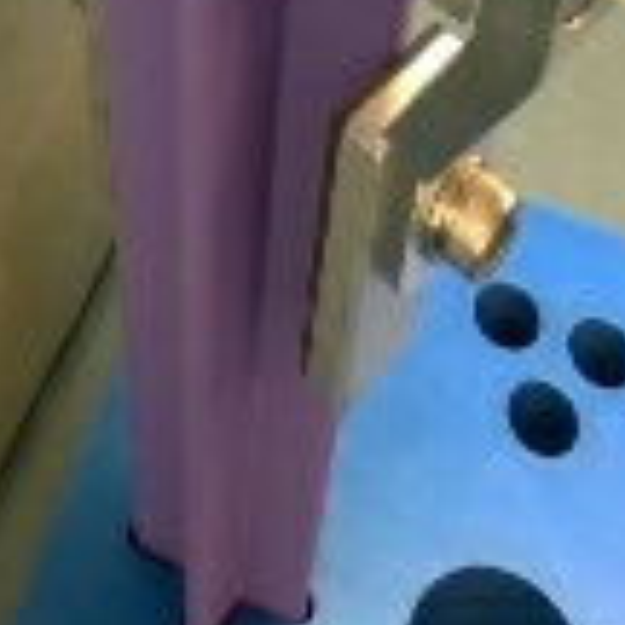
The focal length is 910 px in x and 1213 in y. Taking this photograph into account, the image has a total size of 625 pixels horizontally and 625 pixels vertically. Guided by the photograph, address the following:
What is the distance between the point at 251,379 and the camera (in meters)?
0.15

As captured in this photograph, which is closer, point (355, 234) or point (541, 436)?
point (355, 234)

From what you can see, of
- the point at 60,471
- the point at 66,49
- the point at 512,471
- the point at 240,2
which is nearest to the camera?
the point at 240,2

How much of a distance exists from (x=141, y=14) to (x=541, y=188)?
274mm

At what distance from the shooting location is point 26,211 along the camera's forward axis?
0.28 m

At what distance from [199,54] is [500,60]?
34 mm

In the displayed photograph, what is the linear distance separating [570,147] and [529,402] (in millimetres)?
160

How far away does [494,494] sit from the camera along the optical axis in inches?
8.62

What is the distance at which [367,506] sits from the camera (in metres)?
0.21

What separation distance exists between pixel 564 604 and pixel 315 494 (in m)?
0.07

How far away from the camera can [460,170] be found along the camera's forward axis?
0.375 feet

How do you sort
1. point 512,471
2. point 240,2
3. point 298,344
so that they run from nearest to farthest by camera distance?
point 240,2
point 298,344
point 512,471

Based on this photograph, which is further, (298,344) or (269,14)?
(298,344)

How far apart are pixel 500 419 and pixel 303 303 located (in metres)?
0.10

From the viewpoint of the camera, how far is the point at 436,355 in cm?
23.8

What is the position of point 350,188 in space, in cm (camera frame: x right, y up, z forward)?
(0.4, 1.1, 11.7)

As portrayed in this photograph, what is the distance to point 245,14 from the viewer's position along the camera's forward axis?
111mm

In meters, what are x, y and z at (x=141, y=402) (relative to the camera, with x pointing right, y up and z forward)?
(-0.031, -0.012, 0.160)

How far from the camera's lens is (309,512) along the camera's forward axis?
16.9 cm

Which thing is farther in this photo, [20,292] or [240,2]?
[20,292]

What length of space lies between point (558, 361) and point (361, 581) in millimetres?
74

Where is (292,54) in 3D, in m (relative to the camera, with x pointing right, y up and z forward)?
(-0.003, 0.025, 0.121)

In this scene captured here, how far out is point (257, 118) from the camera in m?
0.12
